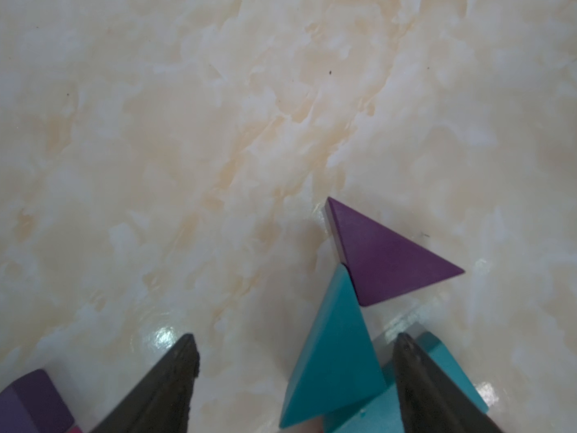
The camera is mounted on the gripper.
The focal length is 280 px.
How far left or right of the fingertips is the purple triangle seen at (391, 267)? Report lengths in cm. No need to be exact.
4 cm to the right

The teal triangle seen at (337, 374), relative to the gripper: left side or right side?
Right

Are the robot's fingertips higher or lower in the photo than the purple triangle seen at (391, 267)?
Lower

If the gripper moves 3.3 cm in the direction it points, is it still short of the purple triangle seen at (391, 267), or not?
No

